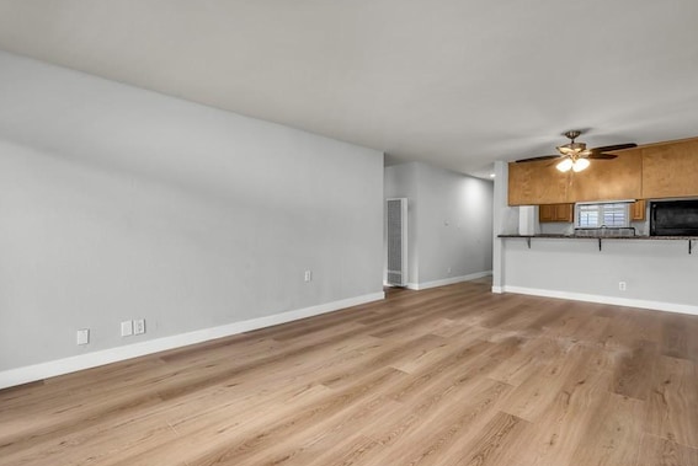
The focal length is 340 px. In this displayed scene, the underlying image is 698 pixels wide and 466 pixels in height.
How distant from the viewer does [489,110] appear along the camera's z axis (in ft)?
12.0

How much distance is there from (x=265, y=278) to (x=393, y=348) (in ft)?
5.66

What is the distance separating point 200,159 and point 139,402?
229 centimetres

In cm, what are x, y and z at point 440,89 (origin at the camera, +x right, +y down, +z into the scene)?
(84, -133, 312)

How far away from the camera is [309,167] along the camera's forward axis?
15.0ft

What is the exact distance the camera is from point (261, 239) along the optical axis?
13.2 ft

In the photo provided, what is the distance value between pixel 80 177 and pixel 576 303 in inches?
263

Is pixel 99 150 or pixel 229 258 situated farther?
pixel 229 258

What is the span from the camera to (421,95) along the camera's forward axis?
3.27m

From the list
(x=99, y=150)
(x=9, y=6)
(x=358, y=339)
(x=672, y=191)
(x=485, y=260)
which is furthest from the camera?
(x=485, y=260)

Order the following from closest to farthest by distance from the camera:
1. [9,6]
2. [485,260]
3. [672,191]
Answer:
1. [9,6]
2. [672,191]
3. [485,260]

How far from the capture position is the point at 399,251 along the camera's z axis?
675cm

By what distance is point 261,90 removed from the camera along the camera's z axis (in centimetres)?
315

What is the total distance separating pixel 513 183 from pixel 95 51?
629 centimetres

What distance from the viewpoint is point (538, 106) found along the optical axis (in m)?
3.53

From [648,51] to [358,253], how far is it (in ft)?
12.6

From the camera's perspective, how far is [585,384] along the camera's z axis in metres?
2.61

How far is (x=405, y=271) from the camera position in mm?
6665

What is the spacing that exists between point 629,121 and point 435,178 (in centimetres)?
334

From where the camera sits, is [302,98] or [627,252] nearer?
[302,98]

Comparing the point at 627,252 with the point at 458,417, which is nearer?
the point at 458,417

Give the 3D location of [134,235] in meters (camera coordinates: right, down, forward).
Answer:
(-1.97, 0.02, 3.06)

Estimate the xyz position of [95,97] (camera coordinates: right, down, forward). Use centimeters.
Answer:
(-218, -116, 286)
